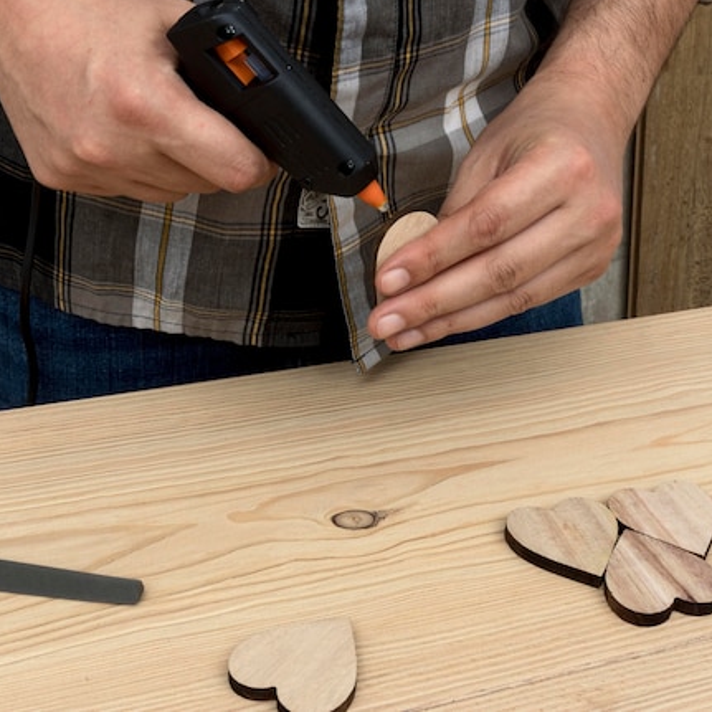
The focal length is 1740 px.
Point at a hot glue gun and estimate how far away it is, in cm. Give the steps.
Position in the image: (273, 99)
Edges: (185, 14), (385, 210)
Size in the image = √((385 − 185)² + (210 − 14)²) = 280 px
Physical size ≈ 13.8 cm
Distance from the camera = focal length × physical size / size in the image = 1740 × 13.8 / 280 = 85.8 cm
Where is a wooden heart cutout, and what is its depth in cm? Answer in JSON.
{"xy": [659, 580], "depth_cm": 81.4}
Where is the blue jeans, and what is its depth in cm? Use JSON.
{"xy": [111, 346], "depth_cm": 107.6}
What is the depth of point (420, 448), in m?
0.92
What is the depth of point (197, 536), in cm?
85.2
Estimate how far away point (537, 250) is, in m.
0.93
